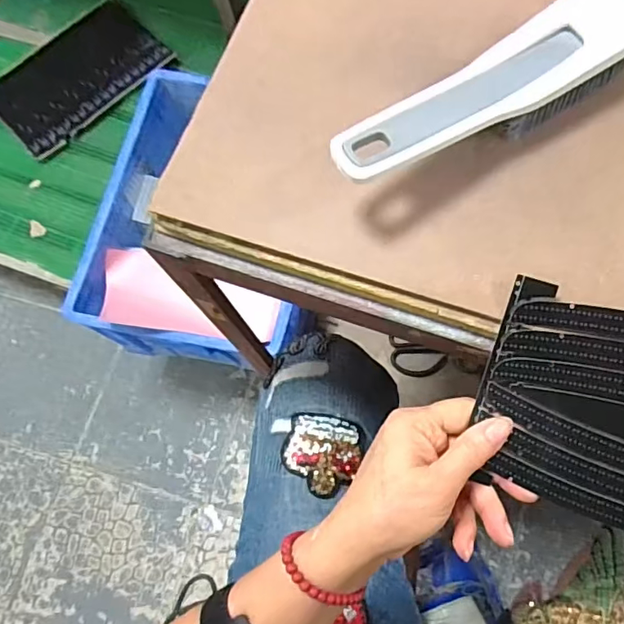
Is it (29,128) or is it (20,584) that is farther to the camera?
(29,128)

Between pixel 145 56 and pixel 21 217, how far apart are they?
17.24 inches

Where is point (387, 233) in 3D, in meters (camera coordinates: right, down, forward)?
(0.047, -0.043, 0.316)

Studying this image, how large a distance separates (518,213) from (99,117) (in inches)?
44.57

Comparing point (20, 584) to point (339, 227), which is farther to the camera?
point (20, 584)

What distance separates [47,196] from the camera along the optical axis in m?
1.21

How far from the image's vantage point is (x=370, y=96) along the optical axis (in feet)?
1.15

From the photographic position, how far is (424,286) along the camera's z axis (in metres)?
0.30

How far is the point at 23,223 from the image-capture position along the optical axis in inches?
46.59

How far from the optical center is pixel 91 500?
1.09 metres

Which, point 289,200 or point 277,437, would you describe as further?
point 277,437

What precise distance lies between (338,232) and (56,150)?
42.58 inches

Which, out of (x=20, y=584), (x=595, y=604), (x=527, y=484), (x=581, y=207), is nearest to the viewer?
(x=527, y=484)

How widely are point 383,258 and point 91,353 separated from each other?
1.07 meters

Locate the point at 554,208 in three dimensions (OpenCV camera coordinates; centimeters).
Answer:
(14.5, -5.9, 30.7)

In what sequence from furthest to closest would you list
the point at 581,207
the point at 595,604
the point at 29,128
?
the point at 29,128
the point at 595,604
the point at 581,207

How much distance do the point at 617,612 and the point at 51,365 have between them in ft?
3.96

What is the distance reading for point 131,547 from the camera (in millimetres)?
1043

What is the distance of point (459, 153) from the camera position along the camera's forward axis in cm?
32.3

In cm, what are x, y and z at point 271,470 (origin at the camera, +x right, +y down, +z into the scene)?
(-3.5, 14.9, 48.0)

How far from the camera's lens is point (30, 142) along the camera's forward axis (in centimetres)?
124.1

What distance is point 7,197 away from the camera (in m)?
1.20

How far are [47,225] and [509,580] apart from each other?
112.7 centimetres
